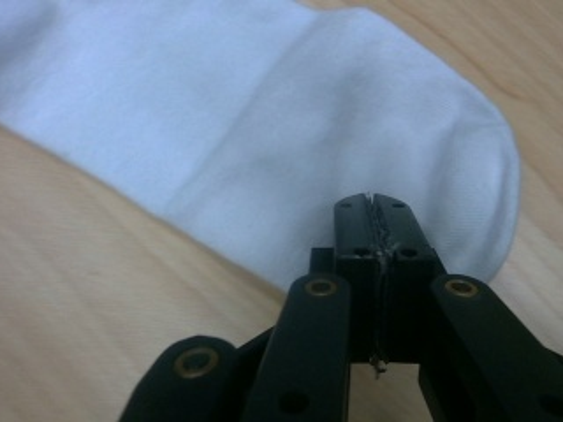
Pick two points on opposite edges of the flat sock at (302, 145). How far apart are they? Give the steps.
True size ≈ 14.3 cm
Endpoints: (39, 145), (514, 145)
Apparent size = 514 − 39 = 475 px
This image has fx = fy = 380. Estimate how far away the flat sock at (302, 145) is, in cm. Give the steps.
Depth = focal length × true size / apparent size = 380 × 14.3 / 475 = 11.4 cm
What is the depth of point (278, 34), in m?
0.125
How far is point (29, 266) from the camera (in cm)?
10.2
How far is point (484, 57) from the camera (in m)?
0.133
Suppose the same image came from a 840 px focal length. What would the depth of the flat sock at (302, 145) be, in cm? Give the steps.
Depth = focal length × true size / apparent size = 840 × 14.3 / 475 = 25.3 cm
